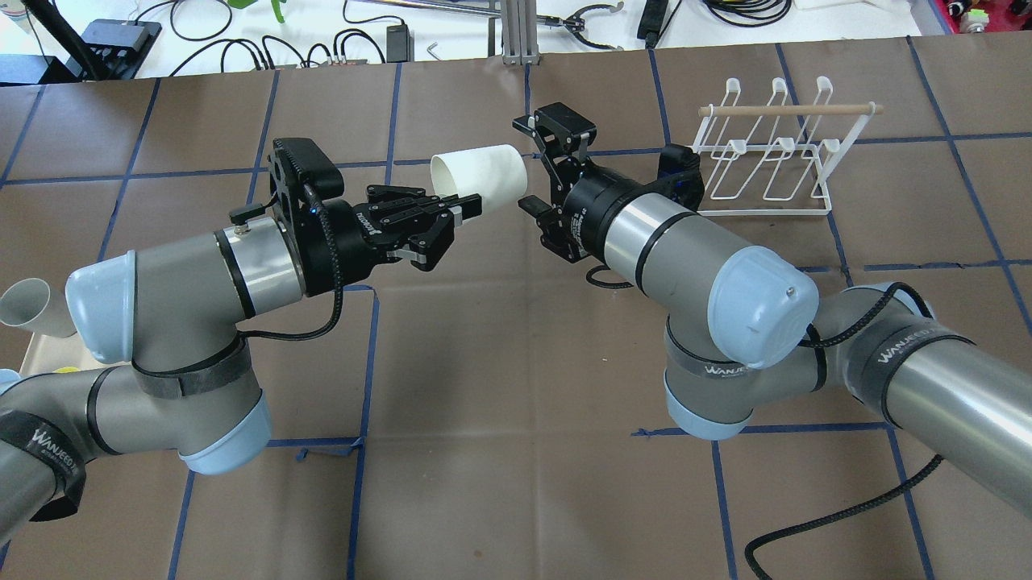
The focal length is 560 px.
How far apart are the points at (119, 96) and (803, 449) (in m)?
1.348
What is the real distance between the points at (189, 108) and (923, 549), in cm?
137.6
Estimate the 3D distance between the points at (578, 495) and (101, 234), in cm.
91.1
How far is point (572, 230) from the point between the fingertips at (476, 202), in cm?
11.6
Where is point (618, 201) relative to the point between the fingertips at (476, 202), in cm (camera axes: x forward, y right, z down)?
-9.1, 12.5, 1.3
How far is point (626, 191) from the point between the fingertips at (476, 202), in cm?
16.2
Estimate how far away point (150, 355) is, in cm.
41.8
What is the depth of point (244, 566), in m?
0.739
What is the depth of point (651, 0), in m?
1.217
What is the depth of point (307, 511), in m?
0.762
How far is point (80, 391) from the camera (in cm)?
45.2
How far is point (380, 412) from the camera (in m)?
0.811
